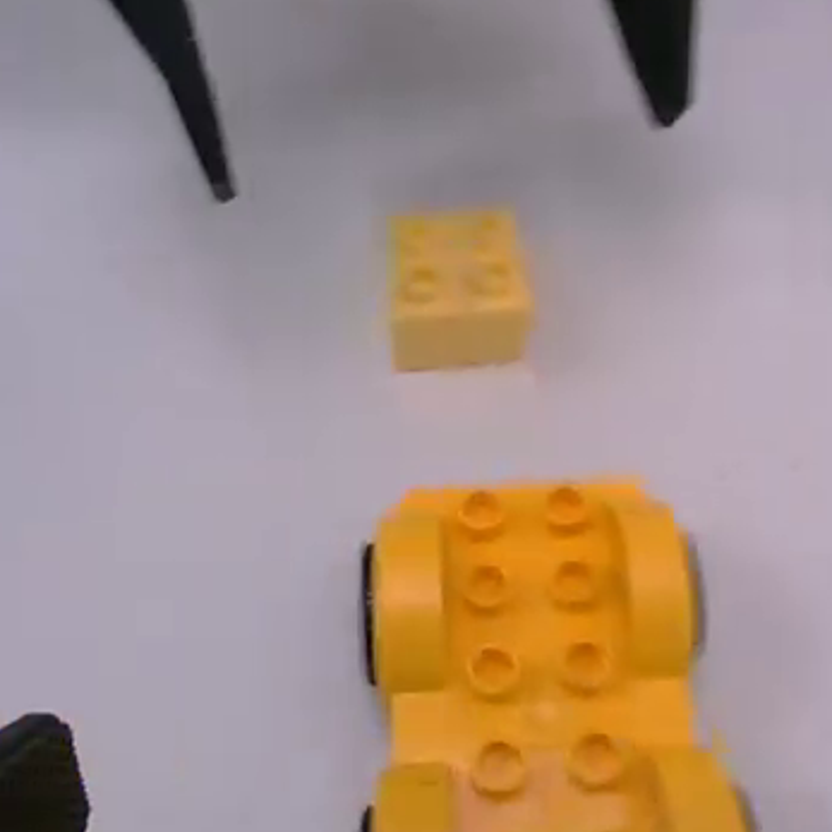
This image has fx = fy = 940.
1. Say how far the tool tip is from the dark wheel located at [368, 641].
84 millimetres
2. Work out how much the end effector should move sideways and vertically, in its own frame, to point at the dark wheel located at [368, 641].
30 millimetres to the left and 40 millimetres down
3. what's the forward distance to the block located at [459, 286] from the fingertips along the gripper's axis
143 millimetres
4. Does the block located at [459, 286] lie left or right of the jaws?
Left
